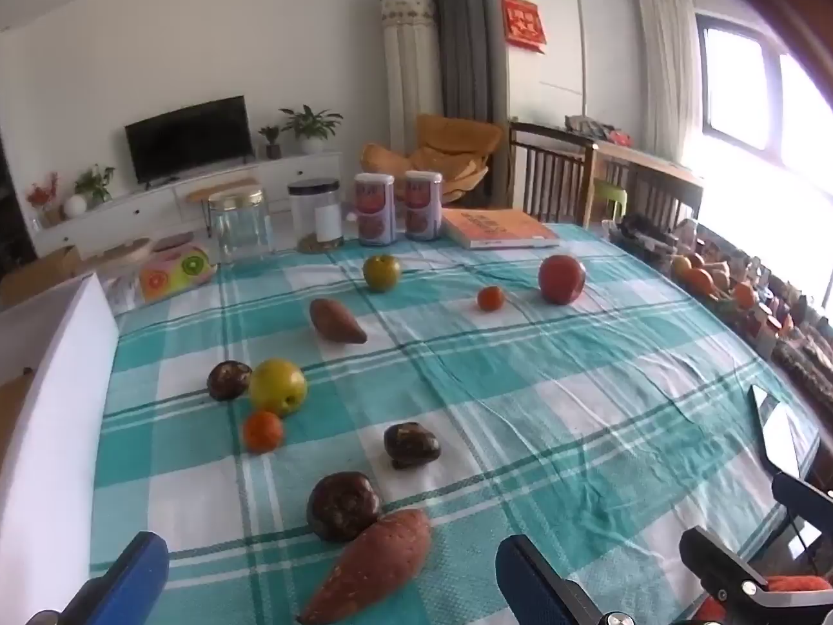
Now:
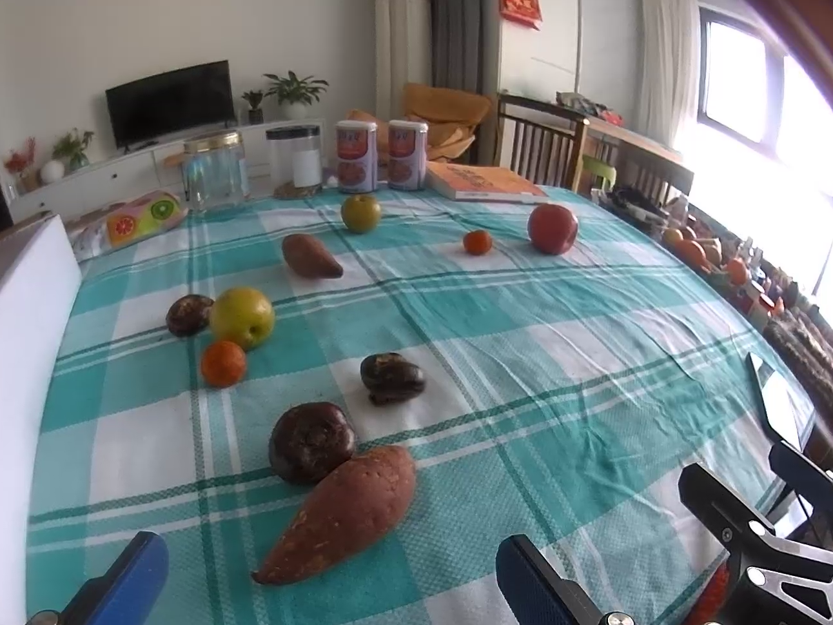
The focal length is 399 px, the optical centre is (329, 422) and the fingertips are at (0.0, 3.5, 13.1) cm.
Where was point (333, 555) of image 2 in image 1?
[363, 601]
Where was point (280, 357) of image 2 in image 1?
[313, 423]
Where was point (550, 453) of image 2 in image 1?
[550, 506]
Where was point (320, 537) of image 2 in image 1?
[351, 587]
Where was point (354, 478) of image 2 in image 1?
[379, 540]
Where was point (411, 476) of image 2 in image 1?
[426, 536]
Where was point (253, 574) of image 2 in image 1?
[296, 617]
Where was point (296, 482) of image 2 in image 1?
[331, 540]
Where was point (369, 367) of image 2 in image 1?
[392, 437]
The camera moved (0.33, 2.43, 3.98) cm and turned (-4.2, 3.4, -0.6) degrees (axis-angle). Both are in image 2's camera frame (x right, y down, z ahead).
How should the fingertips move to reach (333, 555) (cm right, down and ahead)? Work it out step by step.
In image 1: (363, 601)
Lens distortion: too large to triangulate
Depth ≈ 17.2 cm
Right of the camera ≈ 0.2 cm
Down from the camera ≈ 5.9 cm
Offset = (right, down, depth) - fingertips = (0.2, 5.9, 17.2) - (0.0, 3.5, 13.1) = (0.2, 2.4, 4.1) cm
Between the fingers? no
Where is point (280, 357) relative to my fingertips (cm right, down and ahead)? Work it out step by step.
In image 1: (313, 423)
Lens distortion: small
Without the rotation = (313, 423) rotated by (4.2, -3.4, 0.6) degrees = (289, 393)
Parallax in y = 393 - 357 = 36 px
Pixels from centre = 393 - 422 = -29 px
Depth = (focal length × move down - pixels from centre × move ahead) / parallax = (399 × 2.43 - (-29) × 3.98) / 36 = (969.57 - (-115.42)) / 36 = 1084.99 / 36 = 30.1 cm
Right of the camera = (x - centre x) × depth / focal length = (280 - 329) × 30.1 / 399 = -3.7 cm
Down from the camera = (y - centre y) × depth / focal length = (357 - 422) × 30.1 / 399 = -4.9 cm
Offset = (right, down, depth) - fingertips = (-3.7, -4.9, 30.1) - (0.0, 3.5, 13.1) = (-3.7, -8.4, 17.0) cm
Between the fingers? no
